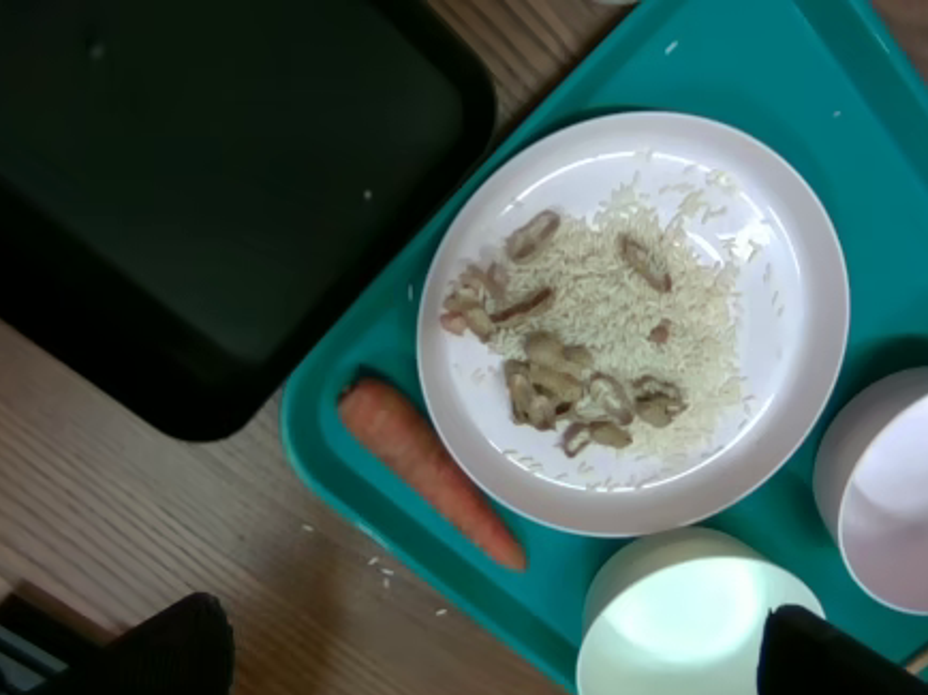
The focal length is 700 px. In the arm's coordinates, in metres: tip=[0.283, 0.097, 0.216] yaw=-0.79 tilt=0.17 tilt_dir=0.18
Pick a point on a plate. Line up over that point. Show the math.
Plate: at (608, 492)
Where the gripper would land: (449, 309)
Gap right in the picture ≈ 0.076 m
Gap up in the picture ≈ -0.089 m
Picture right, in the arm's axes = (cos(yaw), sin(yaw)) = (cos(-0.79), sin(-0.79)) = (0.704, -0.710)
Picture up, in the arm's axes = (-sin(yaw), cos(yaw)) = (0.710, 0.704)
Move = gap right · picture right + gap up · picture up = 0.076 · (0.704, -0.710) + (-0.089) · (0.710, 0.704) = (-0.010, -0.117) m
New position = tip + move = (0.283, 0.097) + (-0.010, -0.117) = (0.273, -0.020) m
Length of the move = √((-0.010)² + (-0.117)²) = 0.117 m
Already lined up (within 0.02 m)? 0.117 ≥ 0.02, so no
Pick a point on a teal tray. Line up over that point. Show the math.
Teal tray: at (787, 67)
Where the gripper would land: (449, 309)
Gap right in the picture ≈ 0.140 m
Gap up in the picture ≈ 0.100 m
Picture right, in the arm's axes = (cos(yaw), sin(yaw)) = (cos(-0.79), sin(-0.79)) = (0.704, -0.710)
Picture up, in the arm's axes = (-sin(yaw), cos(yaw)) = (0.710, 0.704)
Move = gap right · picture right + gap up · picture up = 0.140 · (0.704, -0.710) + 0.100 · (0.710, 0.704) = (0.170, -0.029) m
New position = tip + move = (0.283, 0.097) + (0.170, -0.029) = (0.453, 0.068) m
Length of the move = √(0.170² + (-0.029)²) = 0.172 m
Already lined up (within 0.02 m)? 0.172 ≥ 0.02, so no
